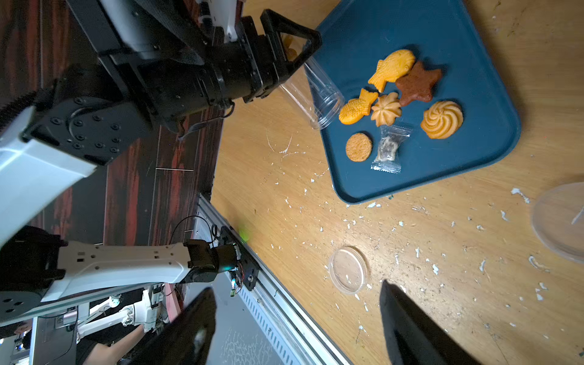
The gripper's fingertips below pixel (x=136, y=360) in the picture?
No

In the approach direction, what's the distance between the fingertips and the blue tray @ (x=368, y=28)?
31.9 centimetres

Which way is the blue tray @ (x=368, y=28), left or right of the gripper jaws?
Right

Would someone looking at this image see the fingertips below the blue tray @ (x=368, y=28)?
Yes

